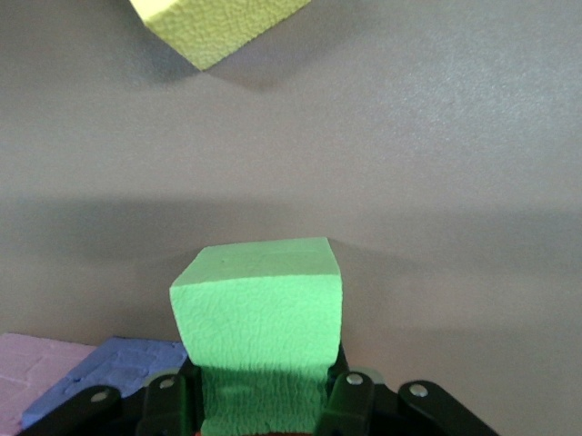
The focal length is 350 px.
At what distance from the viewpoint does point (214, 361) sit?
12.6 cm

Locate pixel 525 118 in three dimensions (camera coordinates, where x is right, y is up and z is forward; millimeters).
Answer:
(108, 47, 161)

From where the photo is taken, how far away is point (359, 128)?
16.6cm

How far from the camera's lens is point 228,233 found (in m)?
0.179

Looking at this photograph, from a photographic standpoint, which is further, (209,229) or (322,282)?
(209,229)

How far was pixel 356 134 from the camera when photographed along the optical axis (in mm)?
167

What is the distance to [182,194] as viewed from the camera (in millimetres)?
176

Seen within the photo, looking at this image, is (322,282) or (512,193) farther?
(512,193)

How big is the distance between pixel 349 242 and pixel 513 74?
10.8 centimetres

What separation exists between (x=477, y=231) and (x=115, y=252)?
185mm

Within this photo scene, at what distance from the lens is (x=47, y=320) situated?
0.193 metres

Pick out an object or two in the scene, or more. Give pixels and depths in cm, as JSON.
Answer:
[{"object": "purple cube", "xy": [109, 372], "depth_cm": 15.9}, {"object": "green cube", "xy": [259, 310], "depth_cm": 12.2}]

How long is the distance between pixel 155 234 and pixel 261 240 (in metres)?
0.055

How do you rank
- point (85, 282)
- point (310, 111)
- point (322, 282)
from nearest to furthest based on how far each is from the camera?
1. point (322, 282)
2. point (310, 111)
3. point (85, 282)

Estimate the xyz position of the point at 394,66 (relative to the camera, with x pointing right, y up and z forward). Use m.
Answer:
(0.046, 0.070, 0.161)

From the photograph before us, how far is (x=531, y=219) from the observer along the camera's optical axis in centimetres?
16.9

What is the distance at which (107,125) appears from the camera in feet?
0.566

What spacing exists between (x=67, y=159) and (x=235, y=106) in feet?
0.295
